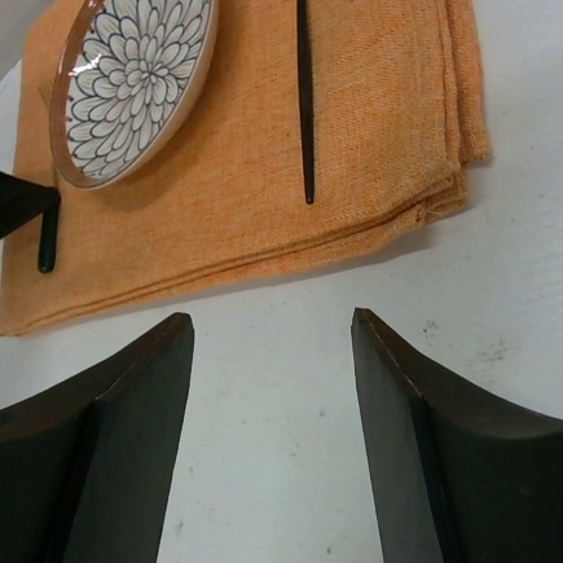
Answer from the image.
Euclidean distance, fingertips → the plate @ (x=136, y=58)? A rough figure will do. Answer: 34 centimeters
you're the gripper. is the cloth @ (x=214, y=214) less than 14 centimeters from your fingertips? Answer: No
